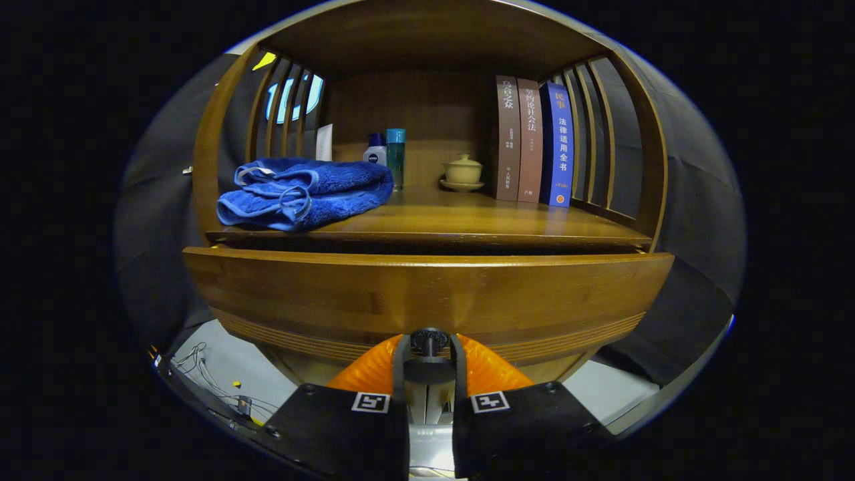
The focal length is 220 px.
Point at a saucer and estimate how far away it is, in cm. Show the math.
Position in the image: (464, 188)
Opposite edges: (441, 184), (480, 187)
Apparent size = √((480 - 441)² + (187 - 184)²) = 39 px
Actual size ≈ 7.4 cm
Depth = focal length · actual size / apparent size = 220 · 7.4 / 39 = 41.7 cm
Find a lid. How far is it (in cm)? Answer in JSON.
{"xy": [396, 134], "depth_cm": 34.7}
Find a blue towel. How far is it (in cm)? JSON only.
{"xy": [298, 194], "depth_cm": 15.6}
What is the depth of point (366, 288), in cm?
12.0
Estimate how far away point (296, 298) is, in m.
0.123
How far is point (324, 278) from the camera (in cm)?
11.8
